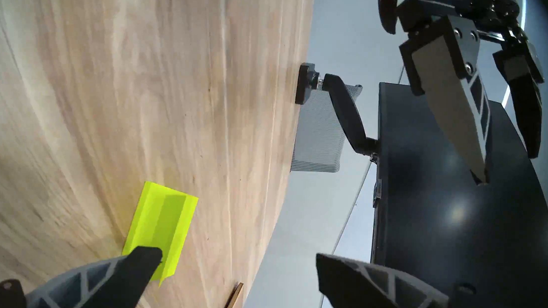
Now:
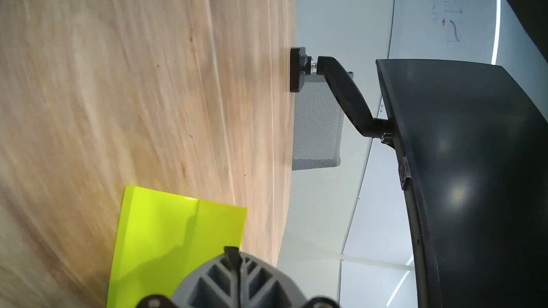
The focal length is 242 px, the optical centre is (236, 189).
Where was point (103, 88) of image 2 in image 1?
[154, 137]
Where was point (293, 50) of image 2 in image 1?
[302, 67]
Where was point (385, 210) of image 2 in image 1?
hidden
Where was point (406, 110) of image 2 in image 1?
[392, 137]
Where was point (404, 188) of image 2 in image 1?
[374, 206]
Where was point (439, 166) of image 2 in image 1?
[408, 192]
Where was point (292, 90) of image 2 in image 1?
[297, 102]
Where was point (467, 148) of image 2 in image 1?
[439, 179]
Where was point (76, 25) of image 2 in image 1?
[142, 103]
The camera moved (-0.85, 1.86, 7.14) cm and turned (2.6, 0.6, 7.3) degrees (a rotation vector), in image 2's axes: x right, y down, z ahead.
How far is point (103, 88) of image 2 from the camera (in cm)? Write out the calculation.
Match in image 1: (154, 137)
Lens distortion: too large to triangulate
Estimated depth ≈ 8.8 cm
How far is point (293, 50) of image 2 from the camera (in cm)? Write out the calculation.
Match in image 1: (302, 67)
Lens distortion: too large to triangulate
Estimated depth ≈ 51.3 cm
